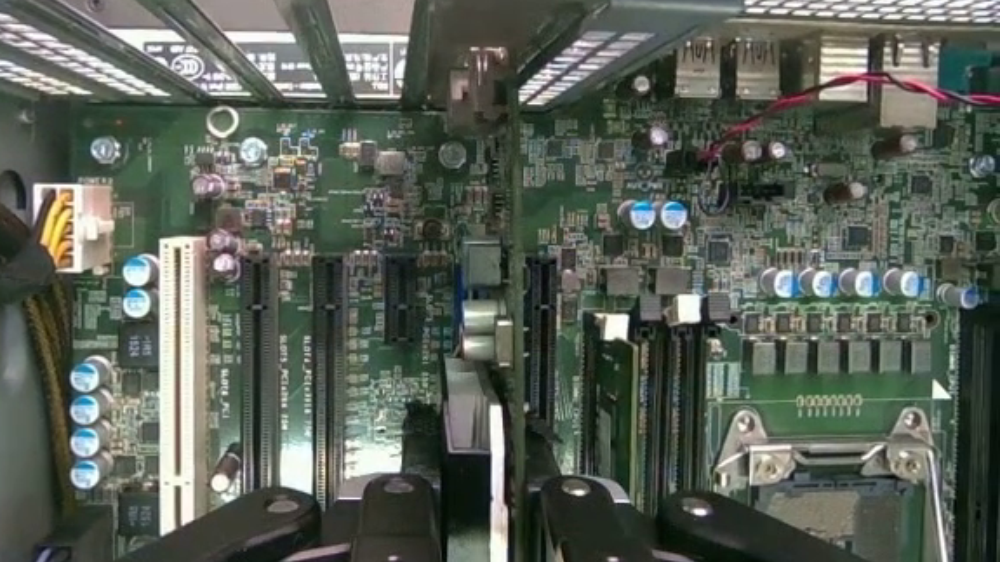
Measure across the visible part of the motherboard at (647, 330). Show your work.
True size ≈ 27.3 cm
Endpoints: (76, 306), (956, 344)
Apparent size = √((956 - 76)² + (344 - 306)²) = 881 px
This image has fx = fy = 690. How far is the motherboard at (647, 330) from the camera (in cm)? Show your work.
Depth = focal length × true size / apparent size = 690 × 27.3 / 881 = 21.4 cm
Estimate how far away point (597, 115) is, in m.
0.21
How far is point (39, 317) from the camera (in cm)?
18.6
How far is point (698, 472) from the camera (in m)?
0.21
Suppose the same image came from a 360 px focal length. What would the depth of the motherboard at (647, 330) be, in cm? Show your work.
Depth = focal length × true size / apparent size = 360 × 27.3 / 881 = 11.2 cm
